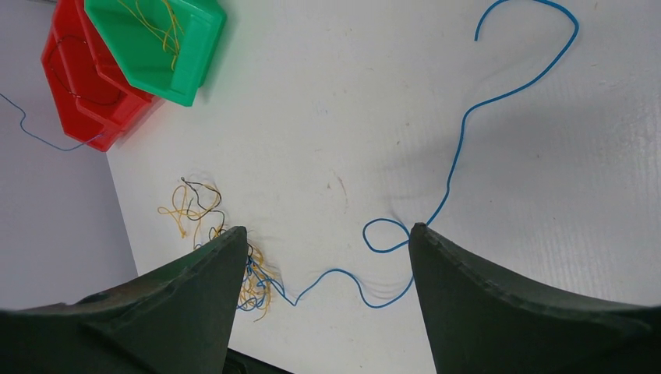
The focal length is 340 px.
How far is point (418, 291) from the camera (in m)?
0.134
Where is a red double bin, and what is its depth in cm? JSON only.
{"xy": [102, 105], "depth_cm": 51.9}
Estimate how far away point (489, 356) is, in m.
0.075
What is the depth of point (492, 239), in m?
0.239
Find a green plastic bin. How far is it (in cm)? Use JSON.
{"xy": [134, 44], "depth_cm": 40.8}
